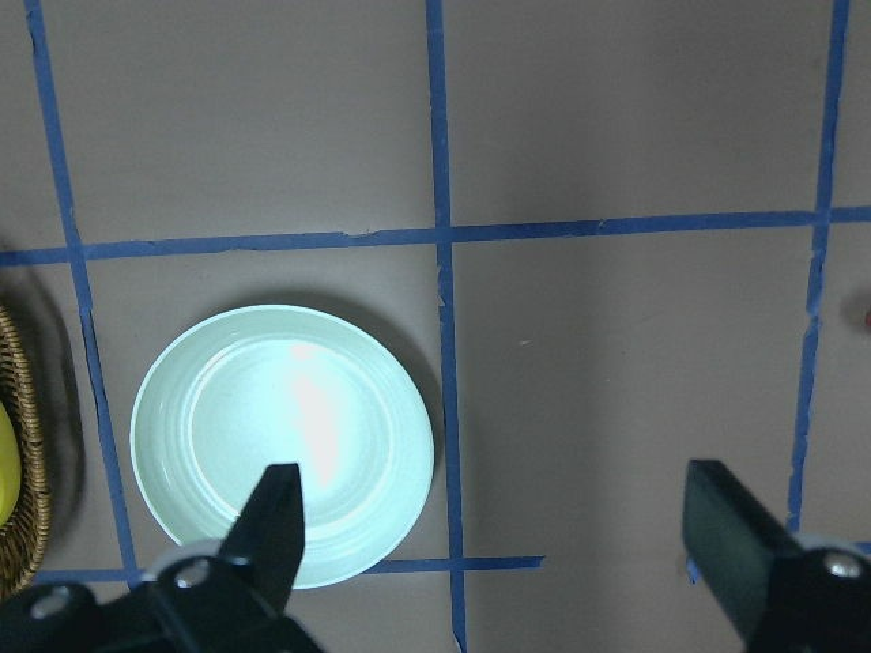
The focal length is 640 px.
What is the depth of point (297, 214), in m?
0.404
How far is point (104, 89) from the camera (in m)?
0.389
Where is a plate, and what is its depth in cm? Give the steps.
Pixel: (259, 387)
Endpoints: (142, 386), (427, 494)
Size in pixels = sqrt((427 - 142)^2 + (494 - 386)^2) = 305 px
Real size ≈ 19.6 cm
Distance = focal length * real size / size in pixels = 640 * 19.6 / 305 = 41.1 cm
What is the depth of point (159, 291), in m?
0.417
